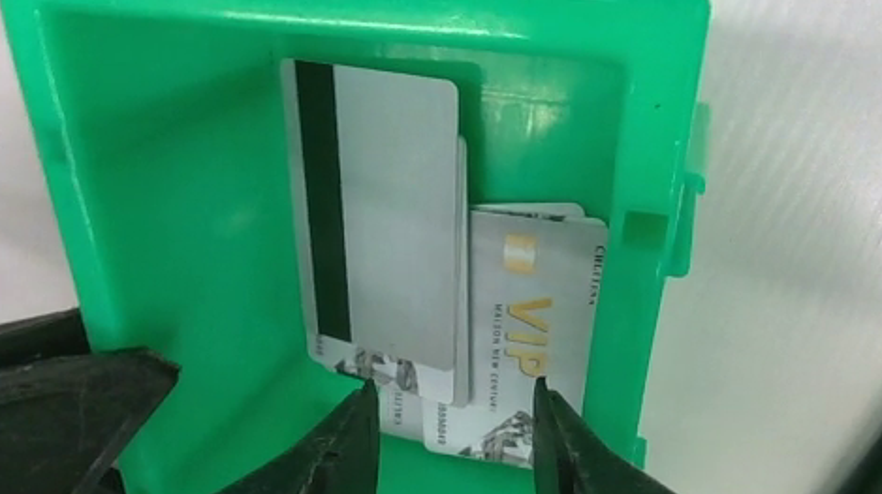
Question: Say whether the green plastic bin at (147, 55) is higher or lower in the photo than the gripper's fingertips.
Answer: Higher

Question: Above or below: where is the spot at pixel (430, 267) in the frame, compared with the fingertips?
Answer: Above

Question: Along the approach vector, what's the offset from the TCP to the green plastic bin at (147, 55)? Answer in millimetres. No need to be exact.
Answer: 54 mm

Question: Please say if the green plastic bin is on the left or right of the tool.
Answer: Left

